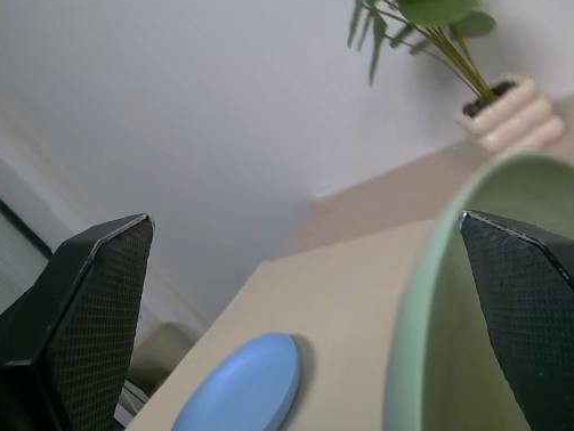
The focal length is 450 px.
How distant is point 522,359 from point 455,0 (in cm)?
50.4

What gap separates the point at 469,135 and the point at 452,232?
0.512 meters

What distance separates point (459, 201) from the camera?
0.119 meters

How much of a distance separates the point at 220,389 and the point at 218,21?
2.029ft

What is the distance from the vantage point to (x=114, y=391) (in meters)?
0.077

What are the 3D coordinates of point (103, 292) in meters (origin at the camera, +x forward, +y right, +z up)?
(0.072, -0.030, -0.013)

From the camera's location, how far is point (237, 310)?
2.522 ft

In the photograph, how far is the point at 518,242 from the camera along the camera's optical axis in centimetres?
8.2

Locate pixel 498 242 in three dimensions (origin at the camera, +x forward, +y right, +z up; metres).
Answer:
(0.090, 0.041, -0.005)

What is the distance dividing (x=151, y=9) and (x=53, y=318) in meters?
0.932

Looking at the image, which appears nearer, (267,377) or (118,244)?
(118,244)

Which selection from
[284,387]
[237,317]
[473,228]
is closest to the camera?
[473,228]

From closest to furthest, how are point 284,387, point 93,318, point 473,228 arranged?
1. point 93,318
2. point 473,228
3. point 284,387

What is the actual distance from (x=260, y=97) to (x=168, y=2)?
0.249 meters

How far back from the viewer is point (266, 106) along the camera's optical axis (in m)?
0.864

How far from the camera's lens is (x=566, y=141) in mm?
511

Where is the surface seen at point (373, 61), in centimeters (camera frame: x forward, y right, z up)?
(56.0, 10.8, 19.3)

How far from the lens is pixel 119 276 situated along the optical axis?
3.11 inches

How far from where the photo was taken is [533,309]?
0.079 metres

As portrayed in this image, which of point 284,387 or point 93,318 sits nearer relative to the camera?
point 93,318

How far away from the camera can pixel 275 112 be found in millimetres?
862

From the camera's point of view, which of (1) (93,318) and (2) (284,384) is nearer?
(1) (93,318)

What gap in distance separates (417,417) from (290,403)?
38.6 cm
